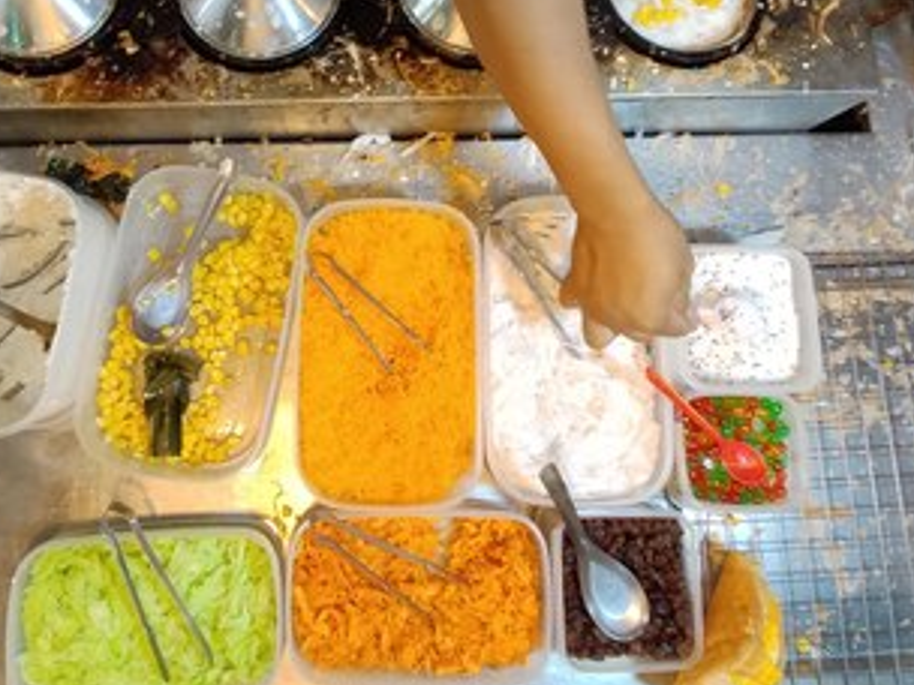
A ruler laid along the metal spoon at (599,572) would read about 171 millimeters.
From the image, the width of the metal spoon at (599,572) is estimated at 40 millimeters.
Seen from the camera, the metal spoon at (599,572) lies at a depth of 1110 millimeters.
